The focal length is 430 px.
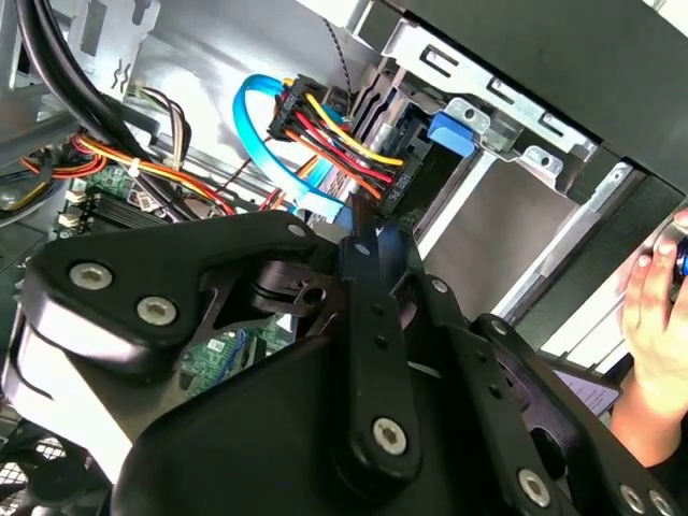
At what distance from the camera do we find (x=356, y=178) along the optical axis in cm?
16.1

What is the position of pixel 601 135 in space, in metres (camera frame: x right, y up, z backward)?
(0.086, 0.040, -0.140)

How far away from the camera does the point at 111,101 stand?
23.6 cm

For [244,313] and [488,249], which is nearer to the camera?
[244,313]

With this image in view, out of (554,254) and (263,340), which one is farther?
(263,340)

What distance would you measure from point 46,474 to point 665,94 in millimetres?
424

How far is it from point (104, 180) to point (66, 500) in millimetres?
231

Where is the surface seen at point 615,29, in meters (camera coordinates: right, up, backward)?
(0.081, 0.067, -0.125)

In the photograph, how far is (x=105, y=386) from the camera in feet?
0.216

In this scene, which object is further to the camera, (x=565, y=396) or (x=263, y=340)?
(x=263, y=340)

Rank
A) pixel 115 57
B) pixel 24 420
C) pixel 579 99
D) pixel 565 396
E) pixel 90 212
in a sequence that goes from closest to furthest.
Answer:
1. pixel 565 396
2. pixel 579 99
3. pixel 115 57
4. pixel 90 212
5. pixel 24 420

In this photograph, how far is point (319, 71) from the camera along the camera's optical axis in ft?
0.937

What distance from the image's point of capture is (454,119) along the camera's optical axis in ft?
0.498

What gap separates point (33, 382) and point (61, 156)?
246 mm

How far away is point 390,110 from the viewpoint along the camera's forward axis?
0.565ft

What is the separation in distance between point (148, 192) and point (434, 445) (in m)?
0.215

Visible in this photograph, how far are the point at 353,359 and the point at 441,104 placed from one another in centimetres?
11.0

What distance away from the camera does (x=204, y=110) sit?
0.969 feet

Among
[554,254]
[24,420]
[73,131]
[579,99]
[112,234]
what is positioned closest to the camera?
[112,234]

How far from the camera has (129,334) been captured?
0.211ft

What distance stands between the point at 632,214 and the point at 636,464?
0.329 ft

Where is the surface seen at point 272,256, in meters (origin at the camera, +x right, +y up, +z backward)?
(-0.017, 0.000, -0.104)

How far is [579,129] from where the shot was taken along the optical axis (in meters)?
0.143
